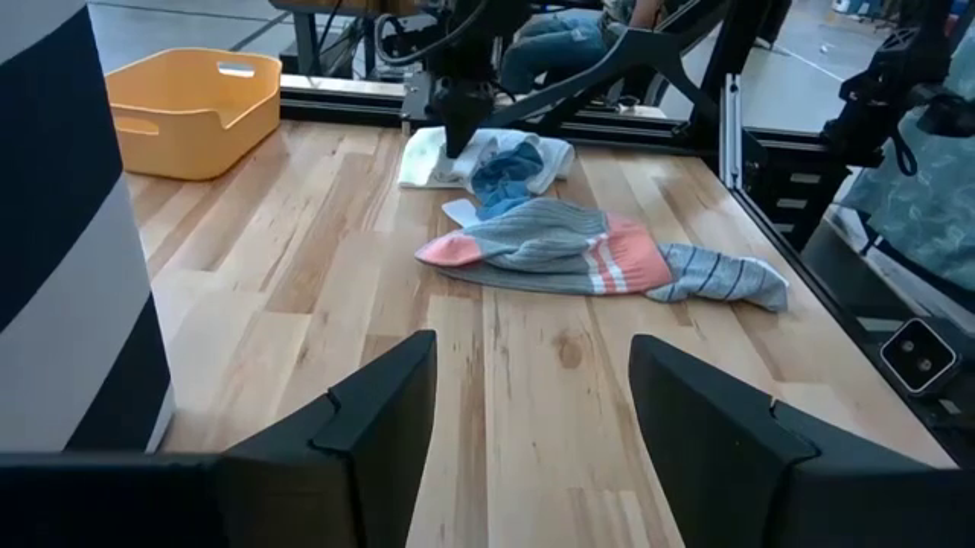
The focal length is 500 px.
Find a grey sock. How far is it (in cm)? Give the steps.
Pixel: (716, 276)
Edges: (672, 273), (786, 282)
Apparent size = sqrt((786 - 672)^2 + (282 - 273)^2) = 114 px
Physical size ≈ 10.6 cm
Distance = focal length * physical size / apparent size = 500 * 10.6 / 114 = 46.5 cm
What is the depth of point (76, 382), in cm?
18.5
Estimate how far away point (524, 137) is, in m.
0.613
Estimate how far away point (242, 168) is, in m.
0.585
